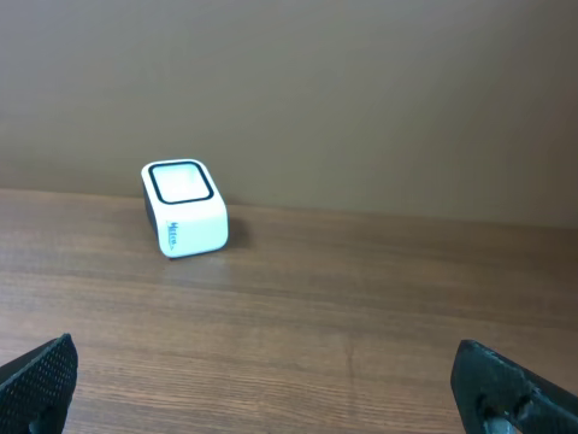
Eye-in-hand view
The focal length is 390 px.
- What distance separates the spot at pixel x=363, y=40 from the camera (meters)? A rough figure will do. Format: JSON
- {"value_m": 0.52}
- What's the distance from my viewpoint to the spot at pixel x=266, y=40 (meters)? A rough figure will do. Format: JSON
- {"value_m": 0.52}
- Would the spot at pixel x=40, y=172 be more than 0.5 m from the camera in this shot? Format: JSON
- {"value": true}
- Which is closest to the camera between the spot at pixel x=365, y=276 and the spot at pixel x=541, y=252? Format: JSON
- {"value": "spot at pixel x=365, y=276"}
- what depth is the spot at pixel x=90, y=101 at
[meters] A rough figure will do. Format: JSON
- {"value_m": 0.56}
